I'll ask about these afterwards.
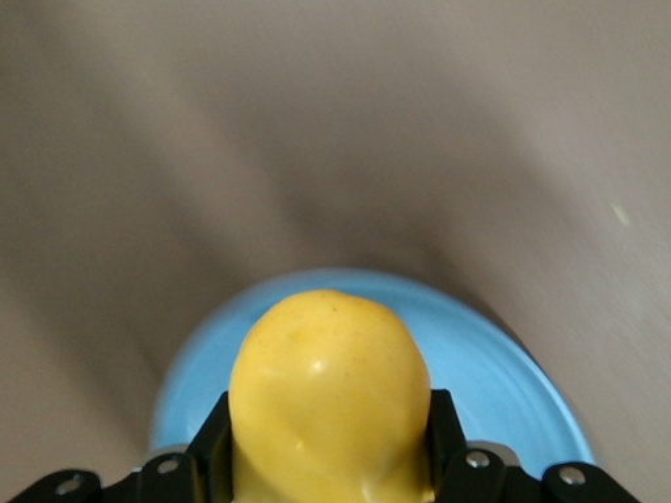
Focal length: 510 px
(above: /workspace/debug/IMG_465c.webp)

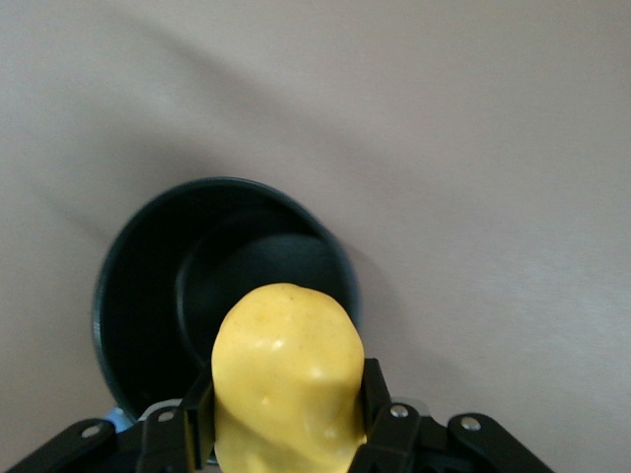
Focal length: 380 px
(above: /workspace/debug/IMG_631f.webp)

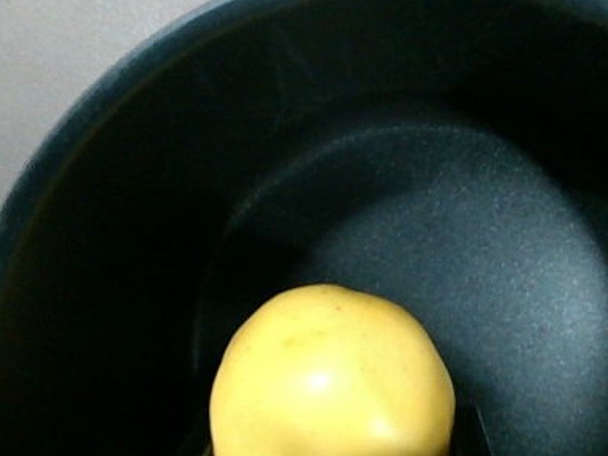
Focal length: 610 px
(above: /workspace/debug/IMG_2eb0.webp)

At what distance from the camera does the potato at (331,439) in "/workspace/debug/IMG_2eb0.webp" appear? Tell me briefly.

124 millimetres, roughly.

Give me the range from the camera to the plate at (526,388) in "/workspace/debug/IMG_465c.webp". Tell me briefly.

Close to 211 millimetres.

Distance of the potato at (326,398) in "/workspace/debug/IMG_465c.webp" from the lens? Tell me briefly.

Around 127 millimetres.

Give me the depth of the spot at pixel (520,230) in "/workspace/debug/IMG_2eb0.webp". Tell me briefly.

Roughly 173 millimetres from the viewpoint.

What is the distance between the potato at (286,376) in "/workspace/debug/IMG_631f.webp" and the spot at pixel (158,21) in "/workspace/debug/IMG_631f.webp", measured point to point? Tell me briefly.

Estimated: 346 millimetres.

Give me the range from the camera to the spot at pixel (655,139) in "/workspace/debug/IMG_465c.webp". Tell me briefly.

Maybe 191 millimetres.

